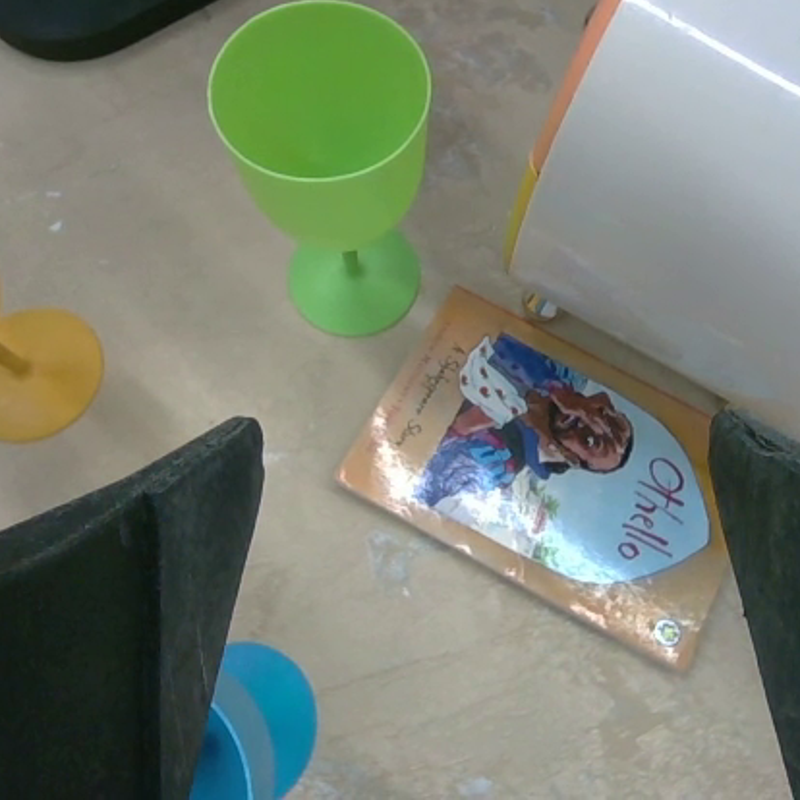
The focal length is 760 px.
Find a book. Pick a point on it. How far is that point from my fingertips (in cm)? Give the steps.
Where the fingertips would meet: at (478, 427), depth ~ 15.0 cm
Book: at (520, 451), depth ~ 40.3 cm
Forward = object depth - fingertip depth = 40.3 - 15.0 = 25.3 cm
Right of the fingertips ~ 2.0 cm
Down from the fingertips ~ 4.0 cm
Total distance = sqrt(forward**2 + right**2 + down**2) = sqrt(25.3**2 + 2.0**2 + 4.0**2) = 25.7 cm
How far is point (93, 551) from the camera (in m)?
0.09
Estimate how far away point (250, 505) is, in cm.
14.4
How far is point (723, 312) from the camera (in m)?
0.28
